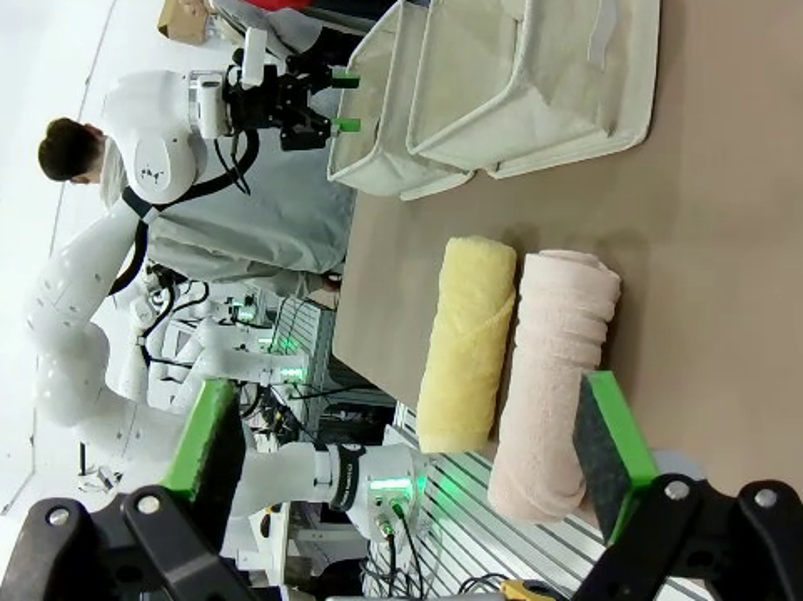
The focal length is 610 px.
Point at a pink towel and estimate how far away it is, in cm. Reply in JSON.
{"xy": [570, 294], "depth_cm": 44.7}
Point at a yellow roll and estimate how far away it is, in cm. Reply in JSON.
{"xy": [476, 287], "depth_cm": 59.8}
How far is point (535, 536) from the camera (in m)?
0.721
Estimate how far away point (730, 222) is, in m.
0.382
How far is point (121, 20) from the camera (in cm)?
445.6
